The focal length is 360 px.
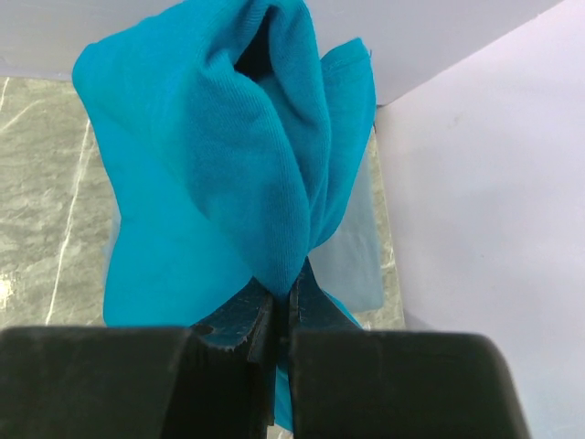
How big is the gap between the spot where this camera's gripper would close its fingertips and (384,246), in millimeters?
345

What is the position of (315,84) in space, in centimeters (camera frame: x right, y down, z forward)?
(0.5, -4.1, 11.1)

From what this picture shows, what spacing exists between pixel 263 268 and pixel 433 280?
1.340ft

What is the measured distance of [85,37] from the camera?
27.5 cm

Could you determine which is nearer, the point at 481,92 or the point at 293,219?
the point at 293,219

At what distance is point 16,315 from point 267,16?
0.312m

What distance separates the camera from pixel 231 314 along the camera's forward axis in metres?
0.084

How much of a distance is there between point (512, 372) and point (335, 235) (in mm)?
243

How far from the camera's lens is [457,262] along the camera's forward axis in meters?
0.434

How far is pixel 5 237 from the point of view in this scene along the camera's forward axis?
287 millimetres

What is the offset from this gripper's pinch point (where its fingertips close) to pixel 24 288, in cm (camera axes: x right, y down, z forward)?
(-21.9, 3.9, 14.0)

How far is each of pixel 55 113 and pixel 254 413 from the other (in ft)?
1.141

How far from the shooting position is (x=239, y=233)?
0.368ft

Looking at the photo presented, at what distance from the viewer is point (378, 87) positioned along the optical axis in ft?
1.494

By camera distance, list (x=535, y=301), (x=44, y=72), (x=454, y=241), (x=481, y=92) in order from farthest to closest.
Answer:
(x=454, y=241), (x=481, y=92), (x=535, y=301), (x=44, y=72)

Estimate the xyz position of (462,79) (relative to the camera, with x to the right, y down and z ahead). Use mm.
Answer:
(185, -157, 405)

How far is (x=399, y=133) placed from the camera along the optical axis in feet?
1.632

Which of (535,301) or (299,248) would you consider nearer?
(299,248)

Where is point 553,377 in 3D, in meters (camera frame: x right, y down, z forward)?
(0.249, 0.157, 0.349)

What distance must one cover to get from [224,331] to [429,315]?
463 millimetres

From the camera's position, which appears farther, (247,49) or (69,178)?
(69,178)

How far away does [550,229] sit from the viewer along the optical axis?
0.338 metres

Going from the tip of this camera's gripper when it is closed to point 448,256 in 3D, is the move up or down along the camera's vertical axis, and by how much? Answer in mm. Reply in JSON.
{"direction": "down", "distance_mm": 30}

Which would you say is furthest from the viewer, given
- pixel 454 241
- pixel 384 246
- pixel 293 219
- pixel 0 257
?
pixel 384 246

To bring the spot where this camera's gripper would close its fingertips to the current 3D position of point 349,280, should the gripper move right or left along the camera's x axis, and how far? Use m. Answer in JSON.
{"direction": "right", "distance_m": 0.060}

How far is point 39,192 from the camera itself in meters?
0.302

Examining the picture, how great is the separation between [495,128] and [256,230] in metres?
0.359
